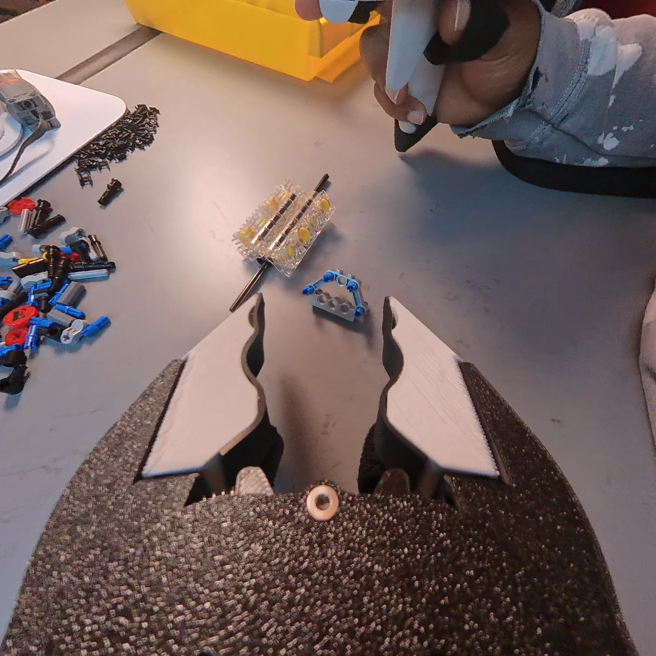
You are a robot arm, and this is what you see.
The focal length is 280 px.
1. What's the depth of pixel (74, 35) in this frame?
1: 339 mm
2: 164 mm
1
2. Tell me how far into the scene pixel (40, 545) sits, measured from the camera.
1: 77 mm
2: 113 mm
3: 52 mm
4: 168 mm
2
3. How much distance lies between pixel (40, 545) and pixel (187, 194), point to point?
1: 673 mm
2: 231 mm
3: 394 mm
2
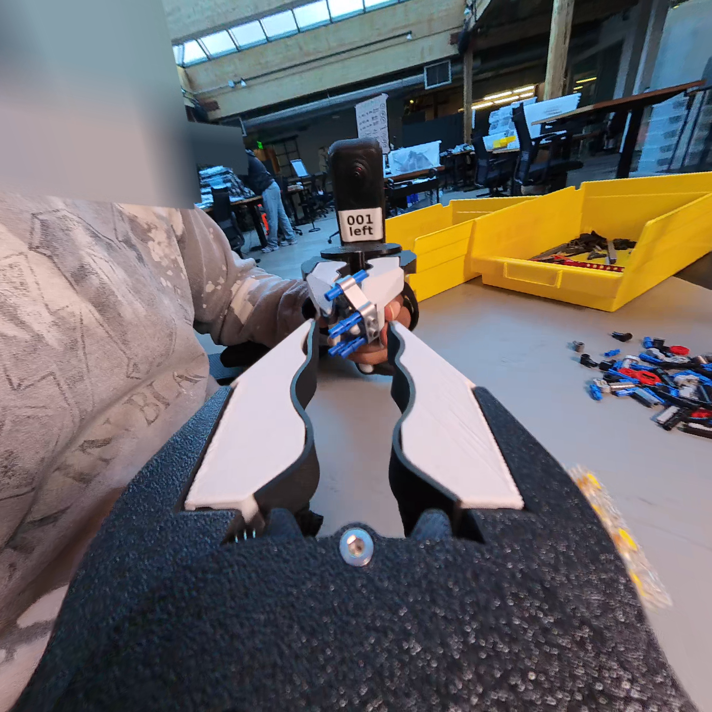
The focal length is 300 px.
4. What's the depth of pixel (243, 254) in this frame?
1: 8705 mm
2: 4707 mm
2
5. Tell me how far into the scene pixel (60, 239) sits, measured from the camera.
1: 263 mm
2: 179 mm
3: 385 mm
2
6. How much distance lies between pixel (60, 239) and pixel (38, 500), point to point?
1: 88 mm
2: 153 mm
2
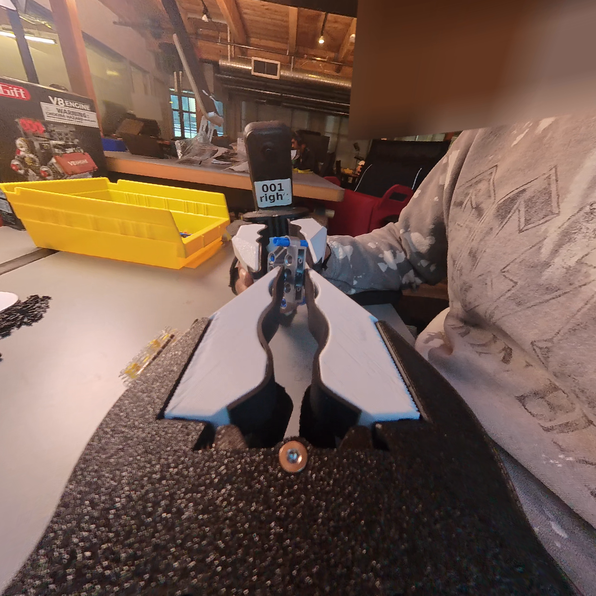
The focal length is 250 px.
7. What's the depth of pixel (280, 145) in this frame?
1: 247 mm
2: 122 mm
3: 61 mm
1
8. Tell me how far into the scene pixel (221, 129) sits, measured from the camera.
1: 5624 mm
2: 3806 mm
2
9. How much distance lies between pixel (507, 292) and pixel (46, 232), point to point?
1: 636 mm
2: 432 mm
1
